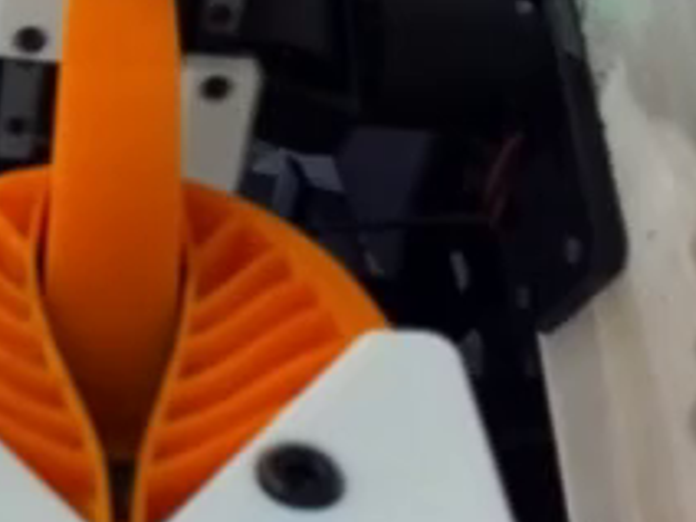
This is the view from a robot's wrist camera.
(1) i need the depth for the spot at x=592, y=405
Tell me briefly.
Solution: The spot at x=592, y=405 appears at a camera distance of 42.5 cm.
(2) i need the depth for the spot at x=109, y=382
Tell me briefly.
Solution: The spot at x=109, y=382 appears at a camera distance of 13.8 cm.
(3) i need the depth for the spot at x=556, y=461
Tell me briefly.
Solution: The spot at x=556, y=461 appears at a camera distance of 45.9 cm.
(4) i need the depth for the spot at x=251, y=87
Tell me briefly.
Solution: The spot at x=251, y=87 appears at a camera distance of 29.7 cm.
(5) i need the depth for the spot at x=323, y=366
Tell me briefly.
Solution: The spot at x=323, y=366 appears at a camera distance of 13.3 cm.
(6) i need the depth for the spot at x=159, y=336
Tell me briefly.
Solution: The spot at x=159, y=336 appears at a camera distance of 14.0 cm.
